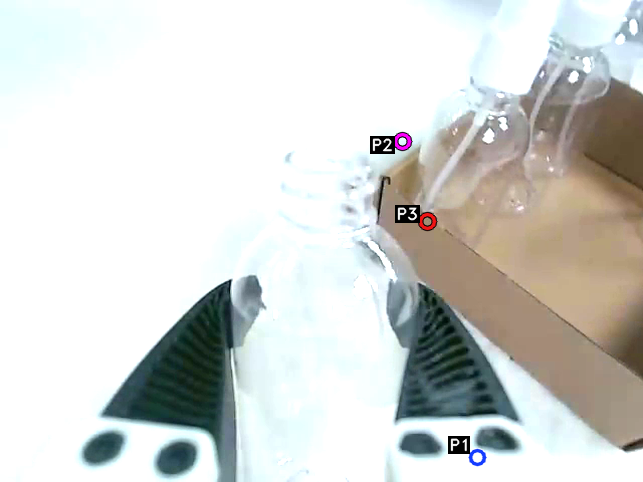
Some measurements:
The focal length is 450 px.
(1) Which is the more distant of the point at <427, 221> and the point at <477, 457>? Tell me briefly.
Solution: It's the point at <427, 221>.
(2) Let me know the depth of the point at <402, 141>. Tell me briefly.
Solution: Maybe 32.0 cm.
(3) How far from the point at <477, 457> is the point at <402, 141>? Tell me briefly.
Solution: The distance is about 27.0 cm.
